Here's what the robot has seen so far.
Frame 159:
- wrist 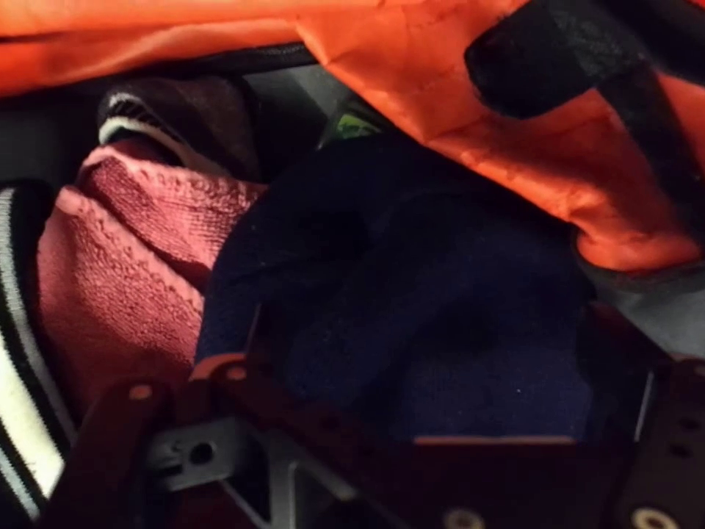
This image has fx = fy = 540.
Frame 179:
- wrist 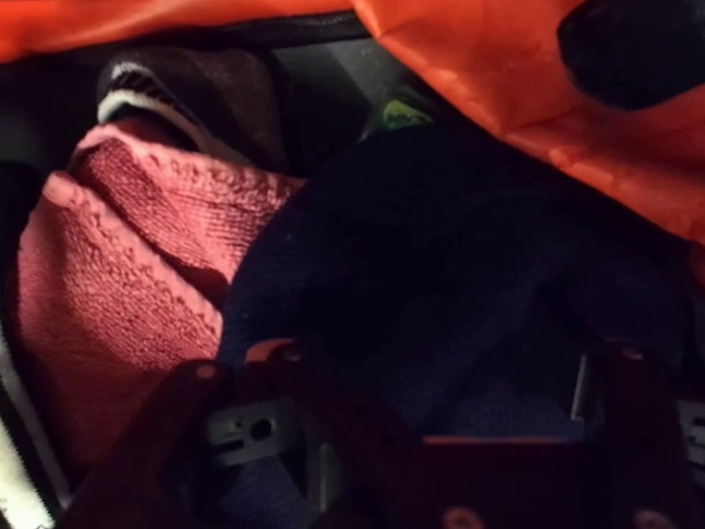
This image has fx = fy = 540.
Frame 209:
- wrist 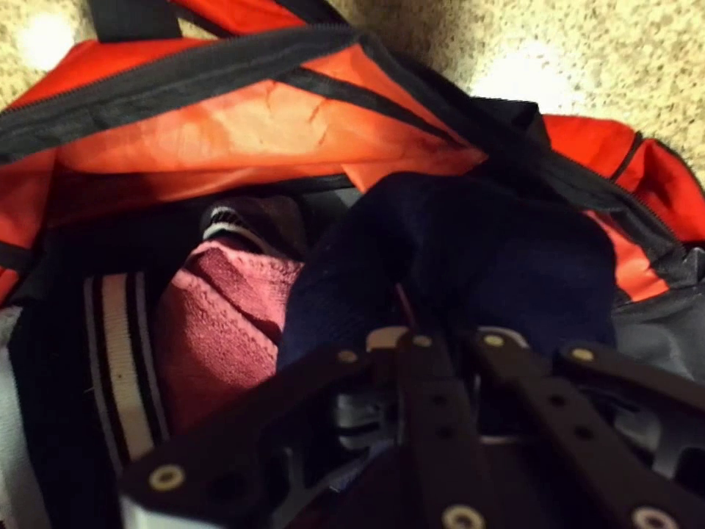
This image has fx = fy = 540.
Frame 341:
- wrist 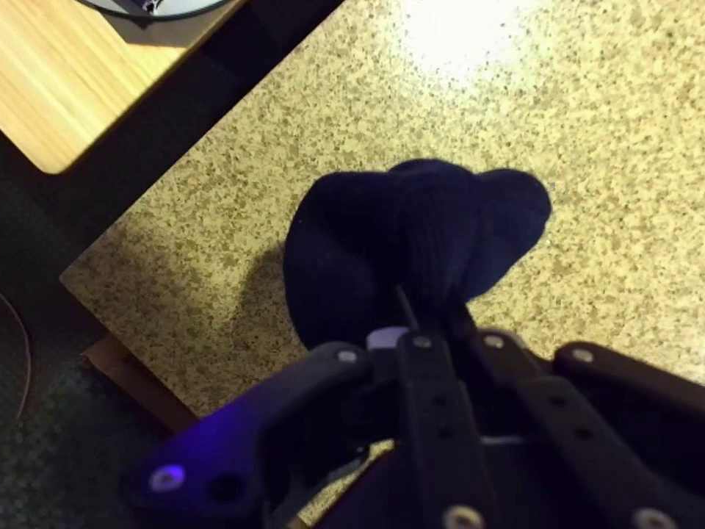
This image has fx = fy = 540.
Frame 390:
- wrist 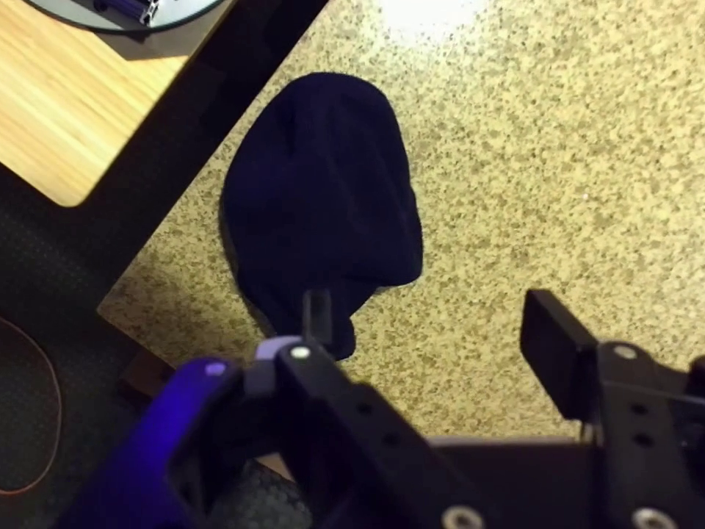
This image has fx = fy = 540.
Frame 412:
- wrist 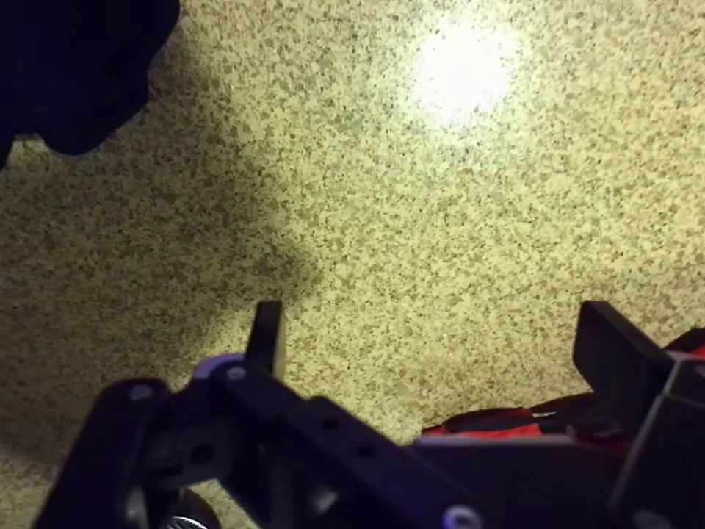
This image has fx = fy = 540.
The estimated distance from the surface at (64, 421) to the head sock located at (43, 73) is 12 inches.
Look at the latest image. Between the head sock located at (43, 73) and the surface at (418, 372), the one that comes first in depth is the head sock located at (43, 73).
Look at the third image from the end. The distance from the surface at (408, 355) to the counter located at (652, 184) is 17 inches.
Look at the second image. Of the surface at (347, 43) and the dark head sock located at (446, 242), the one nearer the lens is the dark head sock located at (446, 242).
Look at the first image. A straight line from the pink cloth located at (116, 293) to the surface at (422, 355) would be 5 inches long.
